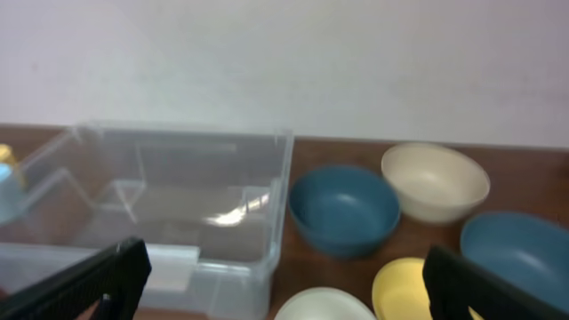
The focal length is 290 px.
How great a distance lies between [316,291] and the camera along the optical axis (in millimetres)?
338

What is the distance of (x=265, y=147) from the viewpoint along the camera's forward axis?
0.483m

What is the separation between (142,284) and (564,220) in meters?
0.637

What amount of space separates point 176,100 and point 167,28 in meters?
0.163

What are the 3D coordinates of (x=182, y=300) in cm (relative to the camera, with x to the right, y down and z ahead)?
(-11.8, 17.0, 34.2)

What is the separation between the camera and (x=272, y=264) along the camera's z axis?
0.898 ft

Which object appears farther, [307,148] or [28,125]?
[28,125]

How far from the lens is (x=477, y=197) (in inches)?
17.62

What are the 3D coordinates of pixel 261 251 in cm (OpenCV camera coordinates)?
(-3.0, 13.9, 43.5)

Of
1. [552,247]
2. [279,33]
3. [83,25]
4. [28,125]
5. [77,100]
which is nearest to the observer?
[552,247]

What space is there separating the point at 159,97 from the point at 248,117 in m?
0.218

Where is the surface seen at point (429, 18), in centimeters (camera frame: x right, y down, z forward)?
(26.7, -25.4, 51.6)

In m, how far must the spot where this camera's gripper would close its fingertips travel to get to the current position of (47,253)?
0.309

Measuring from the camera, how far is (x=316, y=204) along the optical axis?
498 millimetres

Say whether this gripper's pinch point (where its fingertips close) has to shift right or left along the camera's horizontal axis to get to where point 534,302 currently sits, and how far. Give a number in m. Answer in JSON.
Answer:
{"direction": "right", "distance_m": 0.052}

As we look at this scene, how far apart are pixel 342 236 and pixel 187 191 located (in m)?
0.298

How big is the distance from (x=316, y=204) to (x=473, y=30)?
0.425 m

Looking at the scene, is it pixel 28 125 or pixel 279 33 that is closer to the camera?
pixel 279 33

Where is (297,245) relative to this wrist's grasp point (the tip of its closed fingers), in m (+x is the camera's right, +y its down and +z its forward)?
(0.024, 0.100, 0.352)

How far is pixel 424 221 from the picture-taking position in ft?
1.551

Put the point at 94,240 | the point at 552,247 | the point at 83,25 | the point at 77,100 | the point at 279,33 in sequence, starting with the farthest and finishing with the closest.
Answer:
the point at 77,100 → the point at 83,25 → the point at 279,33 → the point at 94,240 → the point at 552,247

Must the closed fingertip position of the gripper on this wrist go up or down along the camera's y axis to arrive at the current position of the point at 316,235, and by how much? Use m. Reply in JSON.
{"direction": "down", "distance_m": 0.067}

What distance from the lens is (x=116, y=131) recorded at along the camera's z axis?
502 mm

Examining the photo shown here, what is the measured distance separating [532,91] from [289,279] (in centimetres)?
59.7

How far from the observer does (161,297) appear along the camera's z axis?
347mm

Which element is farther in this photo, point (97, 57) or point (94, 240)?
point (97, 57)

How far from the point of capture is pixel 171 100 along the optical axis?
68.4cm
